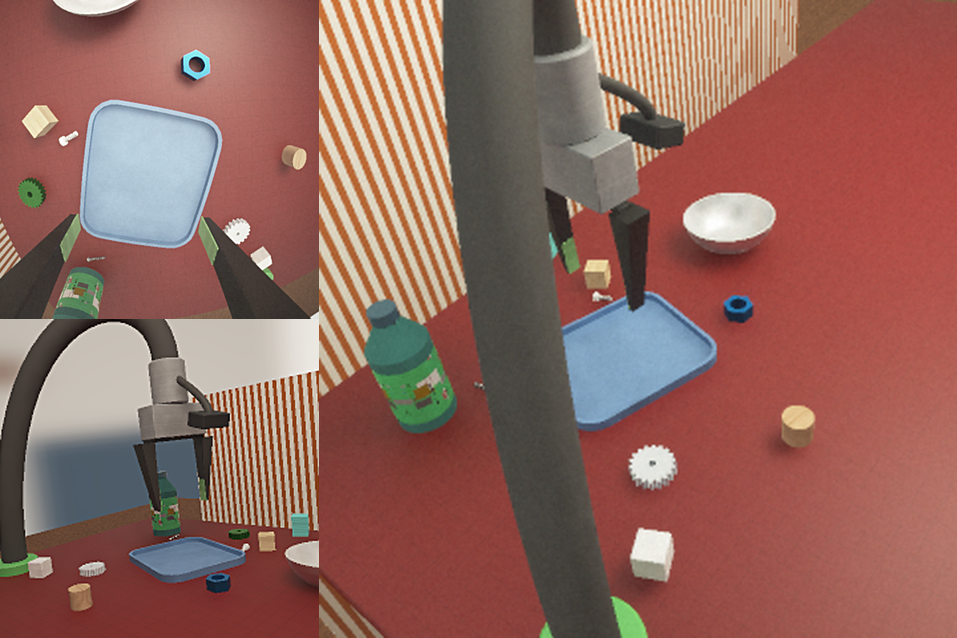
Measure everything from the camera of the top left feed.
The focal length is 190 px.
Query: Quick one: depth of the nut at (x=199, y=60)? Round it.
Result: Approx. 21 cm.
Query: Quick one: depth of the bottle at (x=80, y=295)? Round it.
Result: Approx. 23 cm.
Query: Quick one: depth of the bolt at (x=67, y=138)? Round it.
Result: Approx. 22 cm.
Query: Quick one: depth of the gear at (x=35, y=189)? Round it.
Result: Approx. 23 cm.
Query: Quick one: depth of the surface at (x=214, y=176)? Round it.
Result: Approx. 26 cm.
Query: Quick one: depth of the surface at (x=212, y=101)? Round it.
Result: Approx. 23 cm.
